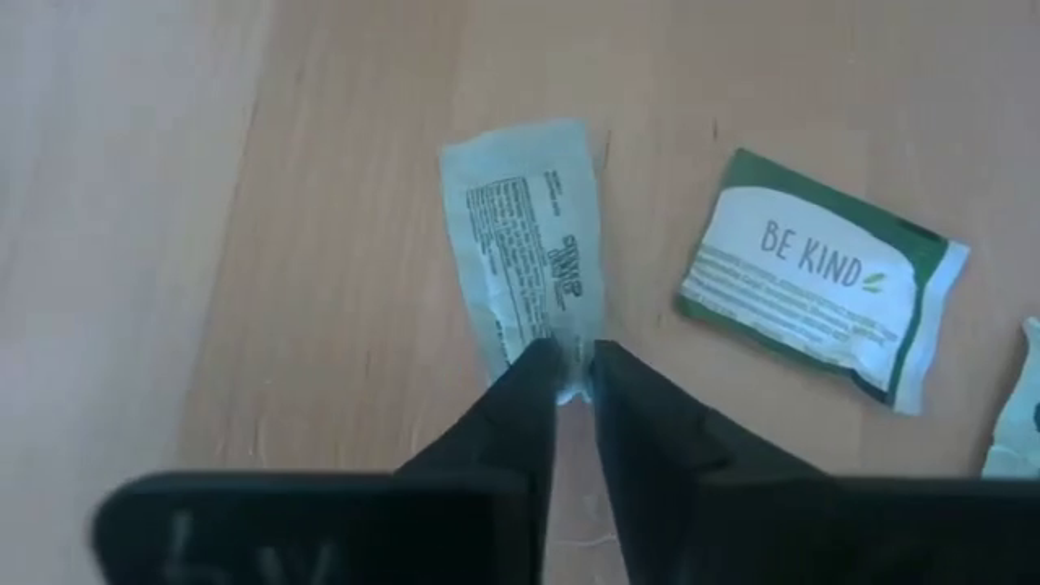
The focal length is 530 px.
Question: What's the biggest dimension of the green packet located at x=818, y=275?
A. 8.7 centimeters
B. 2.5 centimeters
C. 16.2 centimeters
D. 4.6 centimeters
Answer: D

Question: How wide is the green packet located at x=818, y=275, for grasping purposes?
A. 2.0 centimeters
B. 1.3 centimeters
C. 0.8 centimeters
D. 3.2 centimeters
Answer: D

Question: Based on this photo, what's the distance between the green packet located at x=818, y=275 and the white packet located at x=517, y=176?
A. 8.9 centimeters
B. 5.9 centimeters
Answer: B

